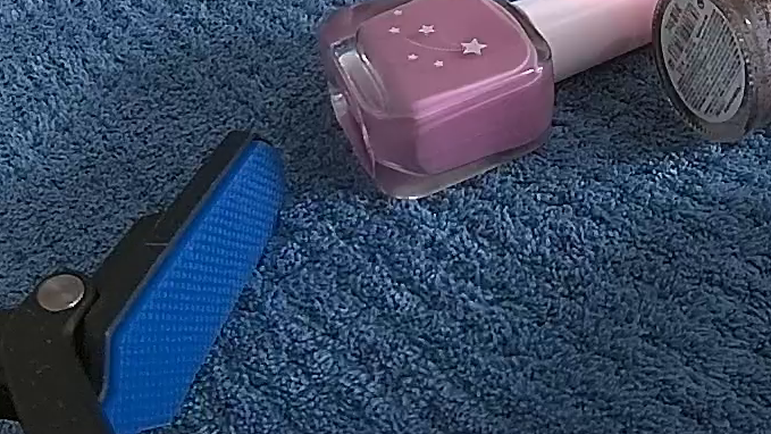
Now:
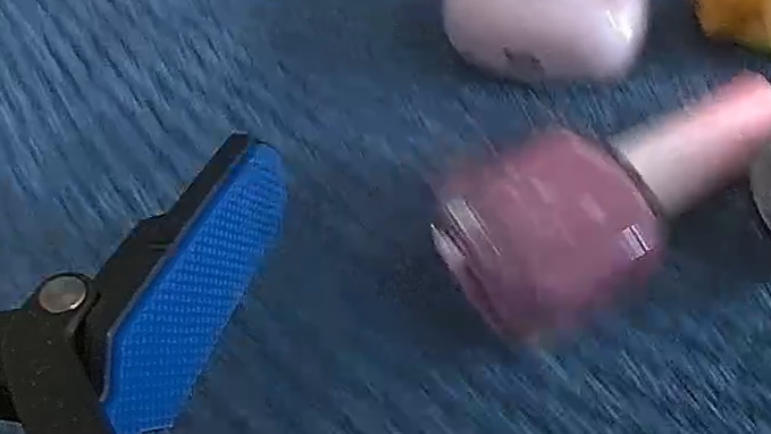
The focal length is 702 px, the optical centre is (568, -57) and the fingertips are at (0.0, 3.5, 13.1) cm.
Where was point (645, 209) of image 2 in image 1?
[532, 54]
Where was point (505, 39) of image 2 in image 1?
out of view
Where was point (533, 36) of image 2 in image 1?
out of view
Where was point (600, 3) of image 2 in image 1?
out of view
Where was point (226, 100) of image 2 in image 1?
out of view
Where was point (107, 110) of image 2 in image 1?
out of view
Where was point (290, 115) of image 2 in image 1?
out of view
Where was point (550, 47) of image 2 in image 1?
out of view
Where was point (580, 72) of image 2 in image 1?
out of view
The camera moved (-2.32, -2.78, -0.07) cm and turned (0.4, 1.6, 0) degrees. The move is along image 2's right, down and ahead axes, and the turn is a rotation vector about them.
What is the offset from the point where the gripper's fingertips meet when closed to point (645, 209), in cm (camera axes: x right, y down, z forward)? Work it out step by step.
Match in image 1: (532, 54)
Lens distortion: too large to triangulate
Depth: about 11.8 cm
Right of the camera: about 1.4 cm
Down from the camera: about 4.7 cm
From the fingertips = (right, down, depth) - fingertips = (1.4, 4.7, 11.8) - (0.0, 3.5, 13.1) = (1.4, 1.2, -1.3) cm
Between the fingers? yes
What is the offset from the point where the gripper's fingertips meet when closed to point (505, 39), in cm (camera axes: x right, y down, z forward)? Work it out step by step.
Match in image 1: out of view, so can't triangulate
Depth: about 16.5 cm
Right of the camera = (x - centre x) * depth / focal length = (505 - 568) * 16.5 / 702 = -1.5 cm
Down from the camera = (y - centre y) * depth / focal length = (39 - (-57)) * 16.5 / 702 = 2.3 cm
From the fingertips = (right, down, depth) - fingertips = (-1.5, 2.3, 16.5) - (0.0, 3.5, 13.1) = (-1.5, -1.2, 3.4) cm
Between the fingers? no
